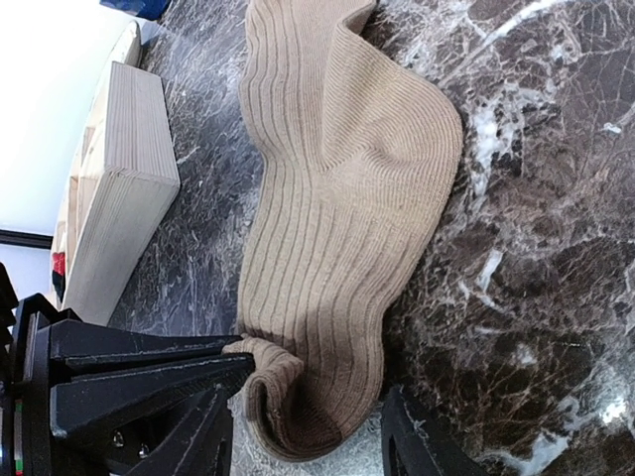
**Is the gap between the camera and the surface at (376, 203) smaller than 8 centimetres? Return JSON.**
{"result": false}

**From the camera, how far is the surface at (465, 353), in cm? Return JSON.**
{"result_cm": 8.4}

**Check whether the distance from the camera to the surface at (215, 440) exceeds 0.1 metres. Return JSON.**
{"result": false}

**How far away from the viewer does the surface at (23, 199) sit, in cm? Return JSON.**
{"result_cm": 62.7}

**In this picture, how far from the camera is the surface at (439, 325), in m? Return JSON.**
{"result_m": 0.090}

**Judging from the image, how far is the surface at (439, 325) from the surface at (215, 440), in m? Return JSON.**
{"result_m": 0.069}

